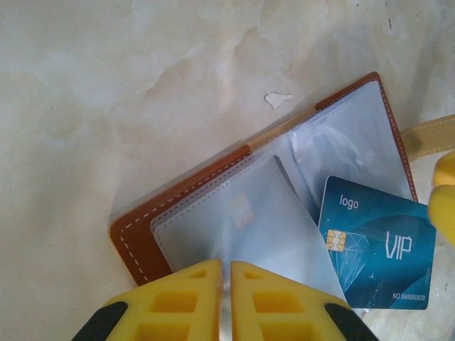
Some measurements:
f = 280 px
Seen from the wrist camera, the blue credit card at <379, 234> is offset from the fingertips by 7 centimeters to the right.
Relative to the gripper, the wallet at <263, 187> is on the right.
Looking down the gripper's axis, the fingertips are behind the blue credit card at <379, 234> by 3 centimeters.
